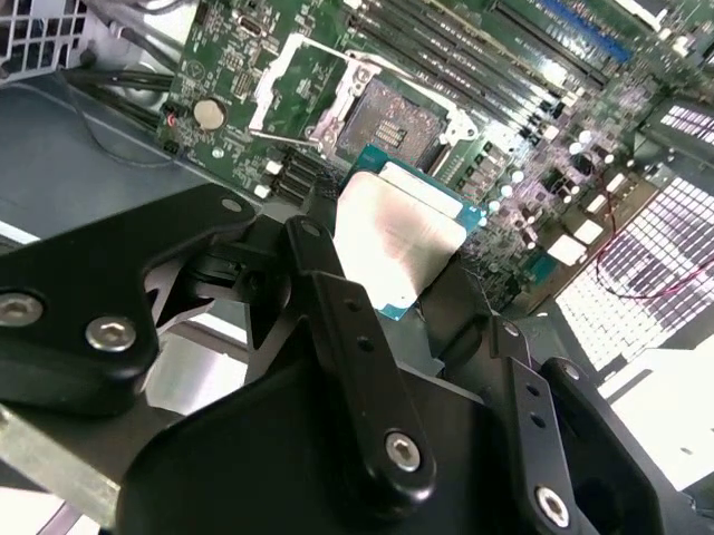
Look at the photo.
**Judging by depth only, is pixel (x=385, y=22) nearer to the viewer than pixel (x=607, y=429)?**
No.

**how far away is pixel (x=493, y=113) from the camera in this shot
(Unit: millimeters)**
295 millimeters.

**Estimate the distance between the camera and pixel (x=92, y=26). (Unit: millimeters)**
I'd estimate 291 millimeters.

**500 millimeters — is pixel (x=664, y=93) closer than that to the camera?**
Yes.

**Find the depth of pixel (x=526, y=65). (Unit: millimeters)**
Around 279 millimeters.

**How far are pixel (x=664, y=93) and pixel (x=92, y=26) from each other? (Unit: millimeters)**
The distance is about 379 millimeters.

**What is the distance between the camera and pixel (x=129, y=65)? (Unit: millimeters)**
That's 306 millimeters.

